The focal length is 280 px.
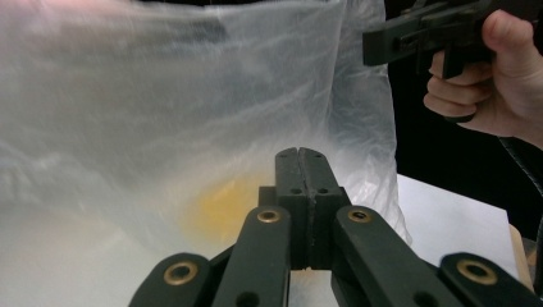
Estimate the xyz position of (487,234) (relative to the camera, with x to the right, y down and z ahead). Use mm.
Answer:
(333, 125, 425)

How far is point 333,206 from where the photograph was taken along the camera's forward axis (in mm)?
82

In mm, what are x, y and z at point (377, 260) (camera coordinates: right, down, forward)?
(22, 22, 57)

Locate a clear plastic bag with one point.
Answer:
(192, 115)

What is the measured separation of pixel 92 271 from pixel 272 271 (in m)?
0.342

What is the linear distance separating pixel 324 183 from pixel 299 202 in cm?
1.2

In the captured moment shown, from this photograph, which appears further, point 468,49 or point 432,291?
point 468,49

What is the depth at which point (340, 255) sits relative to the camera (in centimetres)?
7.3

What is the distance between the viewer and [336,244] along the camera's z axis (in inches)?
2.91

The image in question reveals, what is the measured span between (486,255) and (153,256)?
44.7cm

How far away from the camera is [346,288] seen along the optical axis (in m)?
0.069

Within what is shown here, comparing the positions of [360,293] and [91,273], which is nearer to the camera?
[360,293]

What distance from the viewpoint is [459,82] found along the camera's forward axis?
222mm

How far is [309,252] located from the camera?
0.270 feet

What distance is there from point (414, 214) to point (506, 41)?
33.5 cm

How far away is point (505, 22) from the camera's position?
171 millimetres

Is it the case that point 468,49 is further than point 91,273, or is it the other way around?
point 91,273

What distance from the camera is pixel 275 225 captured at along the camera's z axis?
2.72 inches
